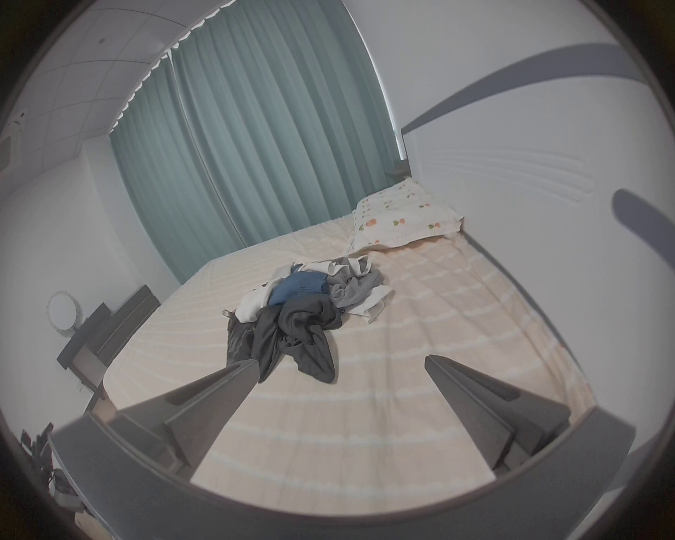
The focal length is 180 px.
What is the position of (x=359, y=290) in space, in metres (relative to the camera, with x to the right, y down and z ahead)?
(0.056, 0.053, 0.452)

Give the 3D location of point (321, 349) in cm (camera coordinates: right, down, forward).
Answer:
(-3.3, 17.0, 37.2)

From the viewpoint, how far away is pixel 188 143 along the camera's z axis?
1264 millimetres

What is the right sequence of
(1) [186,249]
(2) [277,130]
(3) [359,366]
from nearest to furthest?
1. (3) [359,366]
2. (2) [277,130]
3. (1) [186,249]

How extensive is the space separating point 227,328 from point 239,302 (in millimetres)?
155

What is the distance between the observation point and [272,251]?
113.5 cm

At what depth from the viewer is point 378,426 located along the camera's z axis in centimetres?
22.5

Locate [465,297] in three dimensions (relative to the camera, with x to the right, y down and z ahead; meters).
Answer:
(0.298, 0.064, 0.369)

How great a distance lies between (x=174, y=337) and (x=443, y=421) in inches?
40.62

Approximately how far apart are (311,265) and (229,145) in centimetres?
162.9

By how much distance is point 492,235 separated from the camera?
0.372 meters

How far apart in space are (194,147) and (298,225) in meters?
1.362

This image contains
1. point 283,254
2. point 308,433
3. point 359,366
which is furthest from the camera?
point 283,254

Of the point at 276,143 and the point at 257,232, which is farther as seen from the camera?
the point at 257,232

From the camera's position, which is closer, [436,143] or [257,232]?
[436,143]

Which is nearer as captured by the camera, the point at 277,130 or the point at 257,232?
the point at 277,130

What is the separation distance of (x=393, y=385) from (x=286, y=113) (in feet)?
5.786

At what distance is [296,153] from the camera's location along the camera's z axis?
133.2cm

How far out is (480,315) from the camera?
1.035ft

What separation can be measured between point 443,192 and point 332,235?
1.930ft

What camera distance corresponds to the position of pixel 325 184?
146.1 cm

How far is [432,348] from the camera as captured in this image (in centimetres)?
30.6

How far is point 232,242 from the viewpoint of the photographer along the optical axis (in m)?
1.844
